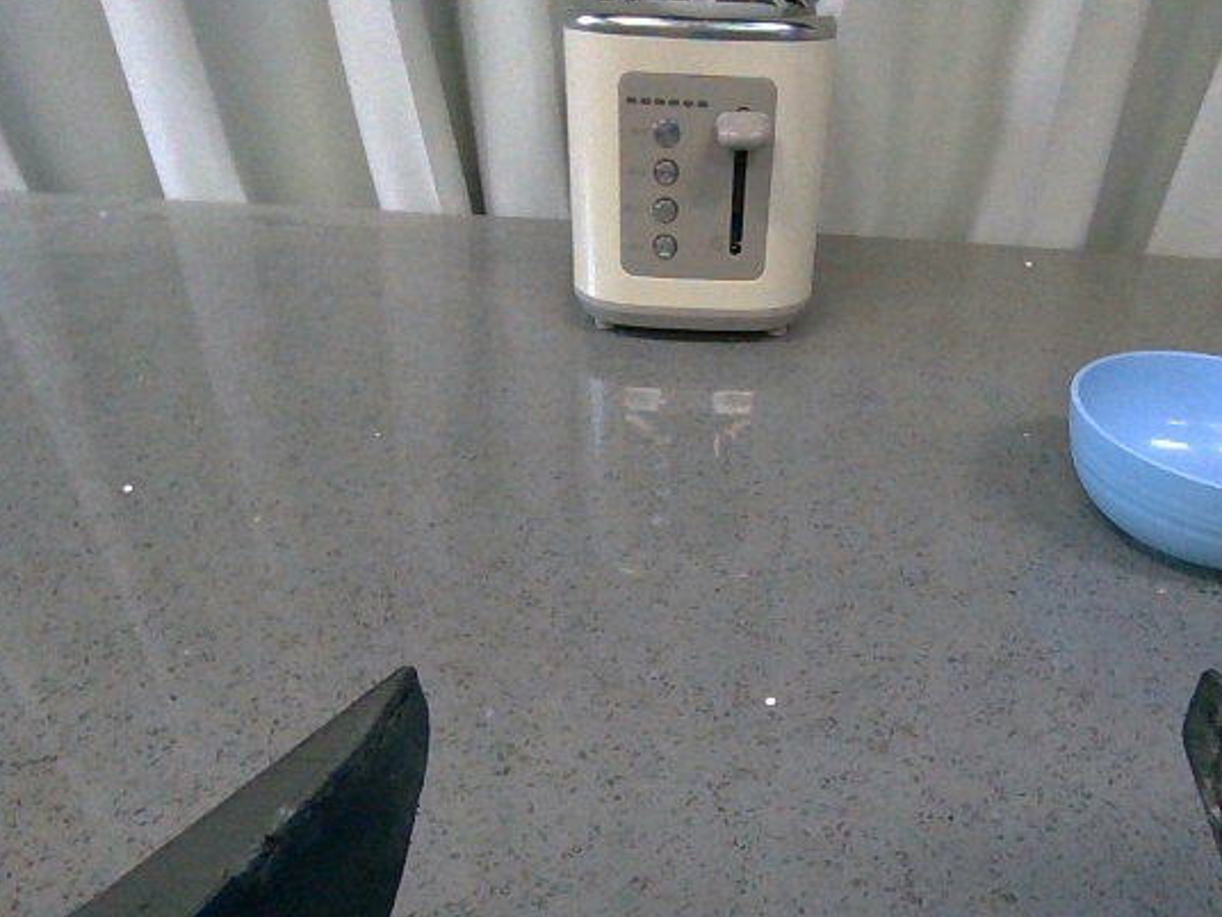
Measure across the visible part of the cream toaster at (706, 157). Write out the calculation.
True size ≈ 14.0 cm
Edges: (571, 154), (822, 161)
Apparent size = √((822 − 571)² + (161 − 154)²) = 251 px
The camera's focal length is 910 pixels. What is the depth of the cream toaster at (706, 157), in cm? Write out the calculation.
Distance from the camera = focal length × true size / apparent size = 910 × 14.0 / 251 = 50.8 cm
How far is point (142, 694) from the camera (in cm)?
29.3
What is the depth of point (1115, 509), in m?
0.38
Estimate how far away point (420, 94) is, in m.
0.74
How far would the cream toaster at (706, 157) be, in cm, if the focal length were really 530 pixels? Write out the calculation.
Distance from the camera = focal length × true size / apparent size = 530 × 14.0 / 251 = 29.6 cm
